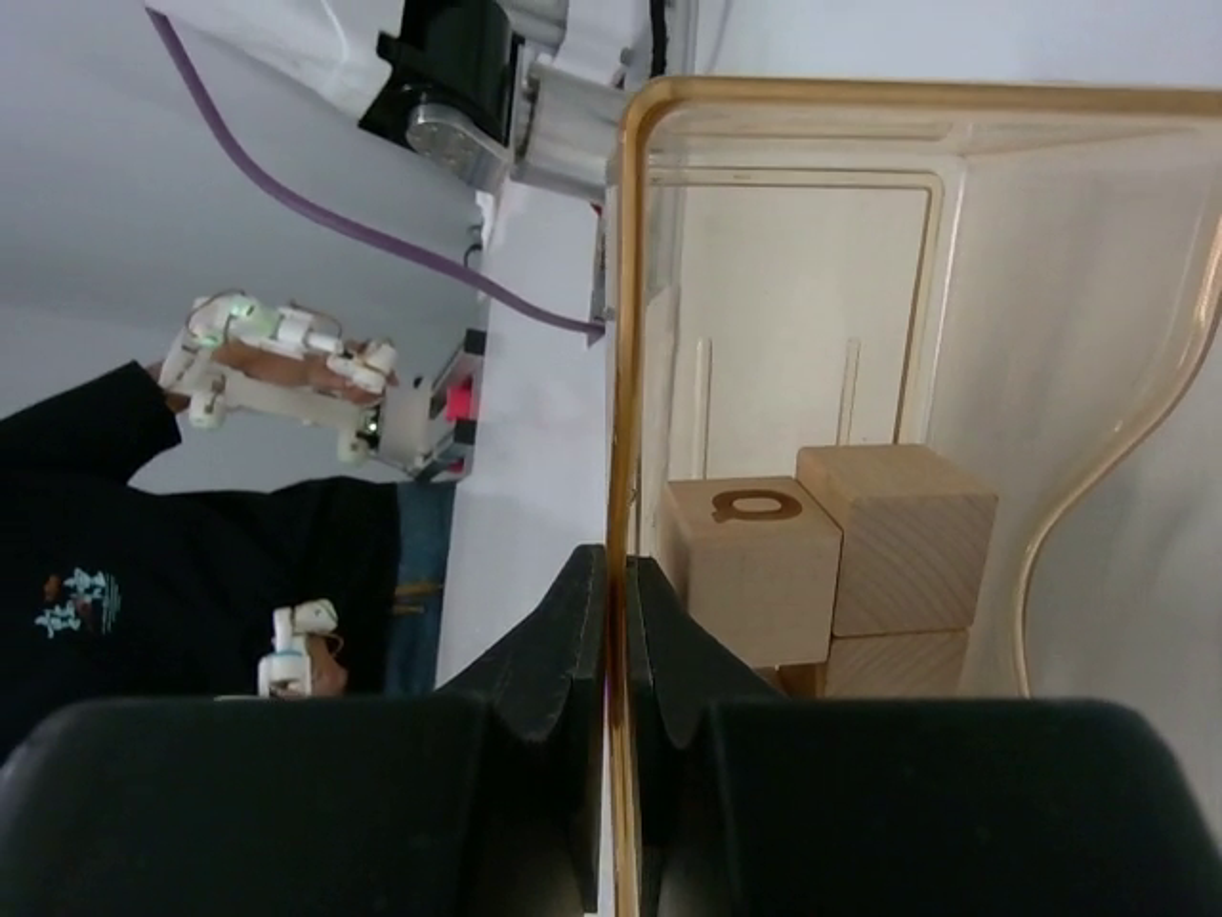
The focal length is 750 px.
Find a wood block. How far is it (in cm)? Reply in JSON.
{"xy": [913, 516], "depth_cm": 14.5}
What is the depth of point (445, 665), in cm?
89.0
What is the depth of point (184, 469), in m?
1.690
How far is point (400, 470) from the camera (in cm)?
108.3
